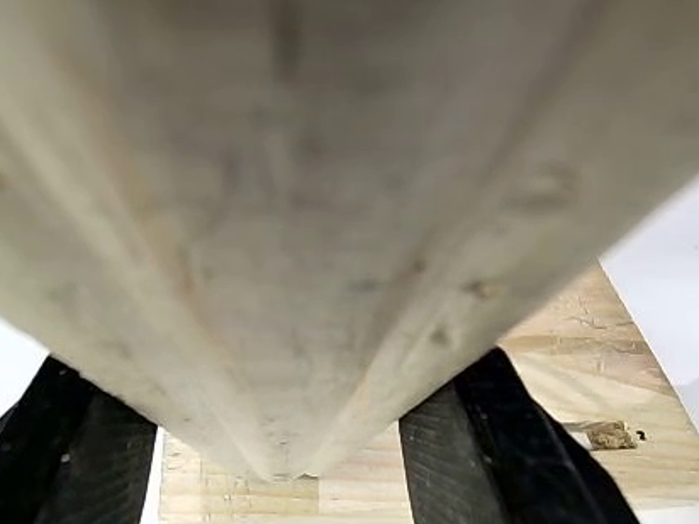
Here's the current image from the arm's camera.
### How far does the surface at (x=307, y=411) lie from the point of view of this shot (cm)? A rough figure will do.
The surface at (x=307, y=411) is at a depth of 7 cm.

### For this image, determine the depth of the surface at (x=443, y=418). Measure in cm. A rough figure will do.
The camera is separated from the surface at (x=443, y=418) by 7 cm.

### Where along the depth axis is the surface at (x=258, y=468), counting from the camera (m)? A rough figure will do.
The surface at (x=258, y=468) sits 0.09 m from the camera.

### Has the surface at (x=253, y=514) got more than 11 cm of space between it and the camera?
Yes

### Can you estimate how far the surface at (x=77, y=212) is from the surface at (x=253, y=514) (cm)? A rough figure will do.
In the real scene, the surface at (x=253, y=514) and the surface at (x=77, y=212) are separated by 17 cm, point to point.

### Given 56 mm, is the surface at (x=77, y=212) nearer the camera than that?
Yes

